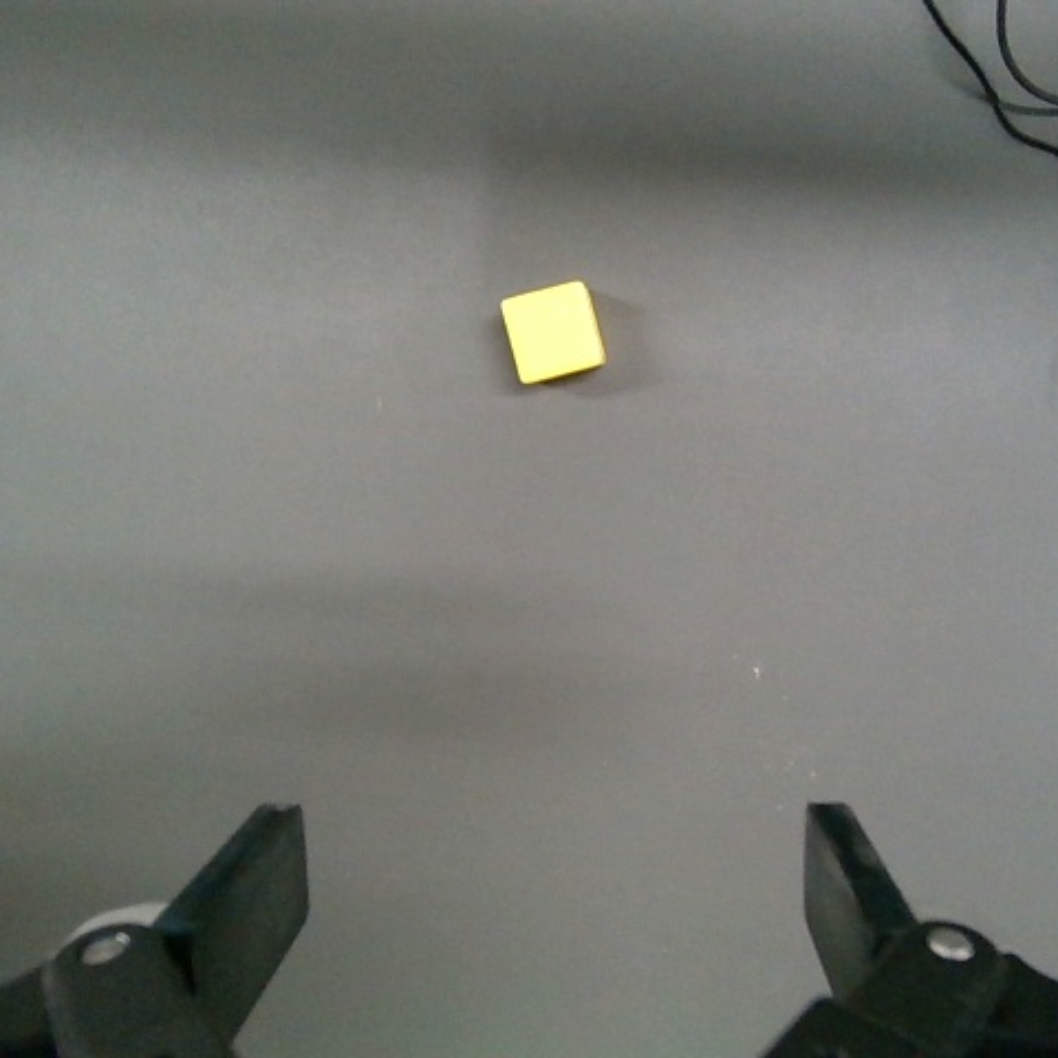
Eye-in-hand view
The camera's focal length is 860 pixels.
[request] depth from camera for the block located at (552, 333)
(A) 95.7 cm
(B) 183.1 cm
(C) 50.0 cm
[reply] (C)
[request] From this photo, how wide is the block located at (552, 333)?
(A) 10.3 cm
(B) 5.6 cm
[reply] (B)
